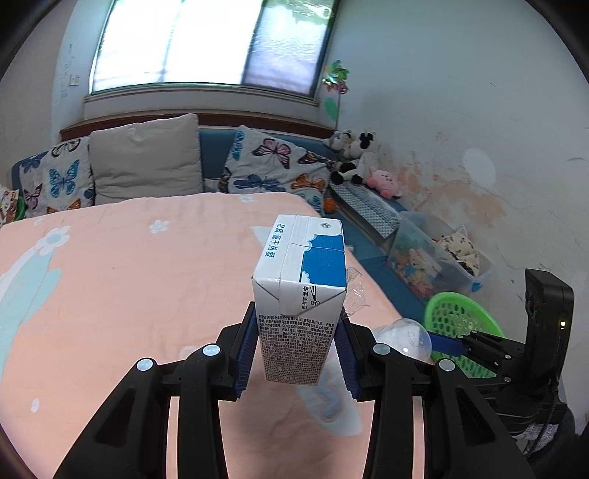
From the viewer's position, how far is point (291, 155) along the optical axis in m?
1.148

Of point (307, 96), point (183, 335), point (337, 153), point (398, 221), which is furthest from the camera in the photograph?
point (307, 96)

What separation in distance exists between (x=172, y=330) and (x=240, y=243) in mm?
196

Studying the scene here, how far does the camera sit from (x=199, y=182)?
1030mm

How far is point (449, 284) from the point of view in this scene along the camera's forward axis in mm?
683

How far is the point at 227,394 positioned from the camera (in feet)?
0.212

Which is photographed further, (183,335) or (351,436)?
(183,335)

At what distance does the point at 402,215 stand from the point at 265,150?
73.7 centimetres

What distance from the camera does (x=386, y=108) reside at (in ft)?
3.734

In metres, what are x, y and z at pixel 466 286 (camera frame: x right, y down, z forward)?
(0.616, 0.125, 0.630)

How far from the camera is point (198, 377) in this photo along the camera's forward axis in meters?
0.061

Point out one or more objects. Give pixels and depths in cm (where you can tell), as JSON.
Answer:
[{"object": "crumpled clear wrapper", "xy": [355, 290]}, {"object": "peach bedspread", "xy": [110, 294], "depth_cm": 22.8}, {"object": "beige cushion", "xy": [145, 158], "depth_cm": 82.2}, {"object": "clear toy bin", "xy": [434, 254]}, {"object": "cup", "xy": [405, 337], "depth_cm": 19.2}]

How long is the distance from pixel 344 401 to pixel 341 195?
119.6 centimetres

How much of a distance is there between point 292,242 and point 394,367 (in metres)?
0.074

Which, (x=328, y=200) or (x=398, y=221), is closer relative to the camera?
(x=398, y=221)

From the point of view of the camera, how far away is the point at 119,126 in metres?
0.969

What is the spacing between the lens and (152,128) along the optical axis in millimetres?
800

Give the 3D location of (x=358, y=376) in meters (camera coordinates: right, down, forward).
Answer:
(0.023, 0.044, 0.070)
